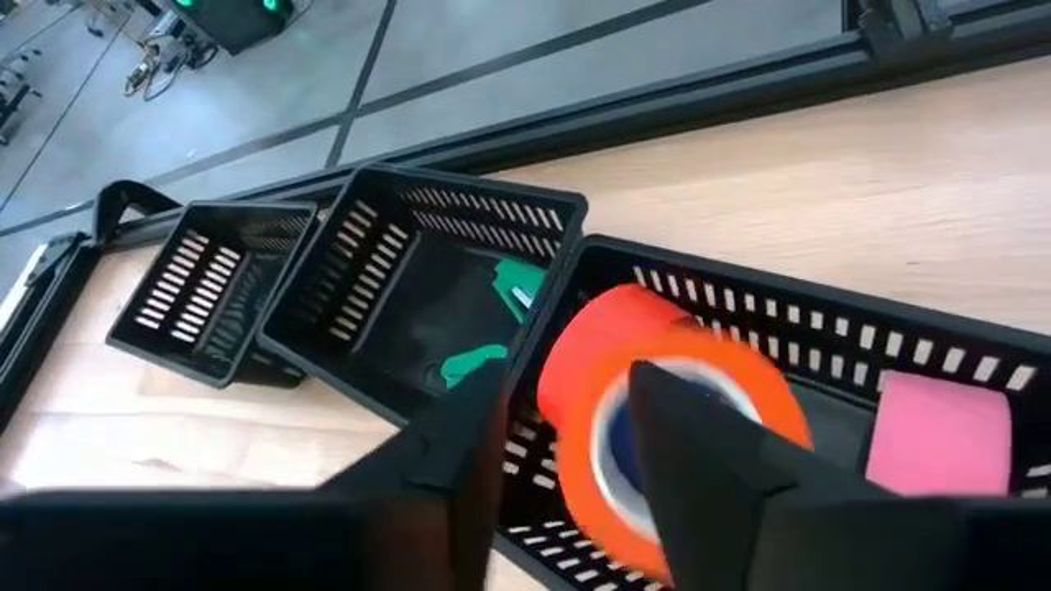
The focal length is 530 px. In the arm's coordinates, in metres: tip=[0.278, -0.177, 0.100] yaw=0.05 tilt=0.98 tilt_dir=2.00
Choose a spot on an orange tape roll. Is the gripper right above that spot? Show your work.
Orange tape roll: at (667, 322)
Spot straight below the gripper: (702, 479)
Error right in the image ≈ 0.007 m (as if seen from straight overhead; perspective puts the point's pixel left of the landing spot)
Error up in the image ≈ 0.040 m
Image right, in the arm's axes = (cos(yaw), sin(yaw)) = (cos(0.05), sin(0.05)) = (0.999, 0.050)
Image up, in the arm's axes = (-sin(yaw), cos(yaw)) = (-0.050, 0.999)
Move = error right · image right + error up · image up = 0.007 · (0.999, 0.050) + 0.040 · (-0.050, 0.999) = (0.005, 0.040) m
Goal = tip + move = (0.278, -0.177) + (0.005, 0.040) = (0.283, -0.137) m
Distance to move = √(0.005² + 0.040²) = 0.040 m
Lined up (within 0.02 m)? 0.040 ≥ 0.02, so no
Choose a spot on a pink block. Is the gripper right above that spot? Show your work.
Pink block: at (936, 435)
Spot straight below the gripper: (702, 479)
Error right in the image ≈ 0.066 m
Error up in the image ≈ -0.006 m (as if seen from straight overhead; perspective puts the point's pixel above the landing spot)
Image right, in the arm's axes = (cos(yaw), sin(yaw)) = (cos(0.05), sin(0.05)) = (0.999, 0.050)
Image up, in the arm's axes = (-sin(yaw), cos(yaw)) = (-0.050, 0.999)
Move = error right · image right + error up · image up = 0.066 · (0.999, 0.050) + (-0.006) · (-0.050, 0.999) = (0.066, -0.003) m
Goal = tip + move = (0.278, -0.177) + (0.066, -0.003) = (0.344, -0.180) m
Distance to move = √(0.066² + (-0.003)²) = 0.066 m
Lined up (within 0.02 m)? 0.066 ≥ 0.02, so no
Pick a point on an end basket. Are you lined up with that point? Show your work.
End basket: at (854, 312)
Spot straight below the gripper: (702, 479)
Error right in the image ≈ 0.059 m
Error up in the image ≈ 0.032 m
Image right, in the arm's axes = (cos(yaw), sin(yaw)) = (cos(0.05), sin(0.05)) = (0.999, 0.050)
Image up, in the arm's axes = (-sin(yaw), cos(yaw)) = (-0.050, 0.999)
Move = error right · image right + error up · image up = 0.059 · (0.999, 0.050) + 0.032 · (-0.050, 0.999) = (0.057, 0.035) m
Goal = tip + move = (0.278, -0.177) + (0.057, 0.035) = (0.335, -0.142) m
Distance to move = √(0.057² + 0.035²) = 0.067 m
Lined up (within 0.02 m)? 0.067 ≥ 0.02, so no
